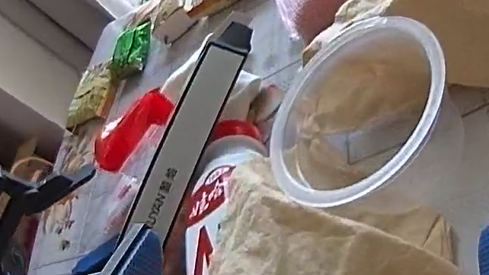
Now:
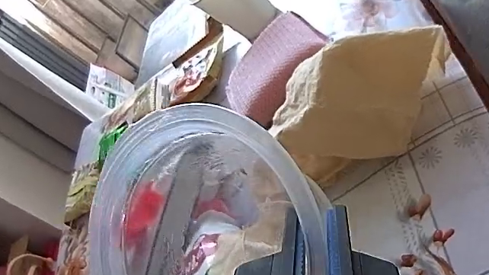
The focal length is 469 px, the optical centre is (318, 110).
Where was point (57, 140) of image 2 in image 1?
[78, 38]
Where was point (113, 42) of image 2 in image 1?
out of view
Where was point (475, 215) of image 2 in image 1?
out of view
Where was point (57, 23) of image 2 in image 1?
out of view
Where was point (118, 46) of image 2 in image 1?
out of view
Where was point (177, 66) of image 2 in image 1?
out of view
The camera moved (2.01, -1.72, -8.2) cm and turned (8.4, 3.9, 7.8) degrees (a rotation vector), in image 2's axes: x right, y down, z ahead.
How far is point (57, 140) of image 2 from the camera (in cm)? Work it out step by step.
Match in image 1: (78, 38)
Lens distortion: too large to triangulate
Depth by eye ~ 138.9 cm
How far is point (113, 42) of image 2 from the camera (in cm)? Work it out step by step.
Match in image 1: out of view, so can't triangulate
Depth by eye ~ 228.4 cm
